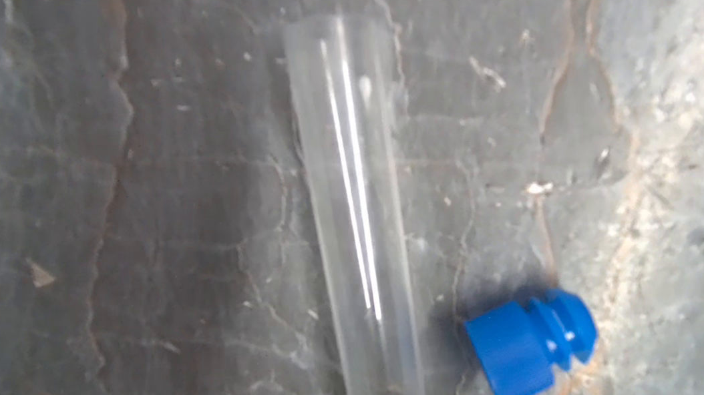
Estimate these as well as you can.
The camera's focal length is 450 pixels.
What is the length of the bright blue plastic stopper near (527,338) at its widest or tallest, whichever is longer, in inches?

0.8 inches

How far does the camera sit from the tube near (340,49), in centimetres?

7.8 centimetres

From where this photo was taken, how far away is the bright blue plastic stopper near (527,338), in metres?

0.075 metres

